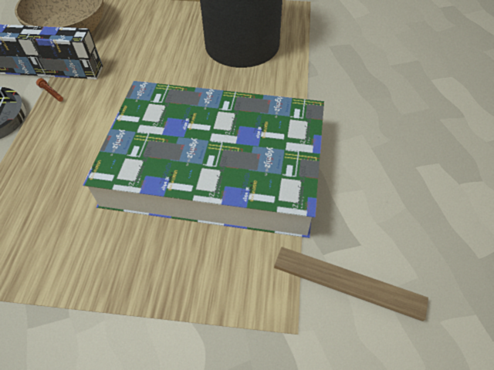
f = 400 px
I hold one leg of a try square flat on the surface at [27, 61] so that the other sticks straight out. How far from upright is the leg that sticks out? About 90°
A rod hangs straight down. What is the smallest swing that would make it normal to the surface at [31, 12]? About 61°
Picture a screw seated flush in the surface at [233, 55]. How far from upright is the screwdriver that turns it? About 90°
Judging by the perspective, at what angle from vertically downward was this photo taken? About 35°
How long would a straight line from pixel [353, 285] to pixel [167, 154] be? About 17.1 centimeters
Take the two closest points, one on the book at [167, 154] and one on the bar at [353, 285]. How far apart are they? About 1.3 centimeters
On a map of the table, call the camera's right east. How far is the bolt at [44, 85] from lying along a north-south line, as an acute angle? About 47°
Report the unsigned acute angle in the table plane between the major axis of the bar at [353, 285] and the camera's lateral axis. About 21°
